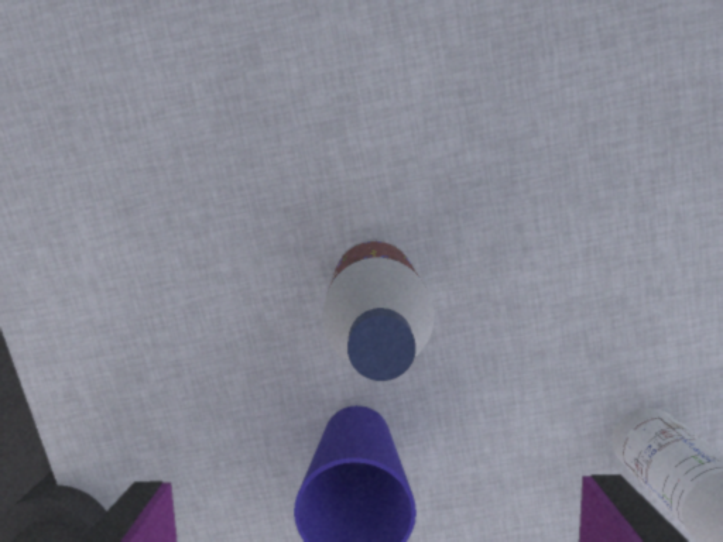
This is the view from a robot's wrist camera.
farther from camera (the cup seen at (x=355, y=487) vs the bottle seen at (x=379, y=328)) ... the cup
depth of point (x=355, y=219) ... 34.8cm
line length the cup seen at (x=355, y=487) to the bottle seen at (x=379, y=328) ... 21.6cm
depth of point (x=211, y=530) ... 39.7cm
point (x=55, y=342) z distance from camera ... 36.7cm
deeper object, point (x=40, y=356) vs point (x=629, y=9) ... point (x=40, y=356)
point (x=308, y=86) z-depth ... 33.1cm
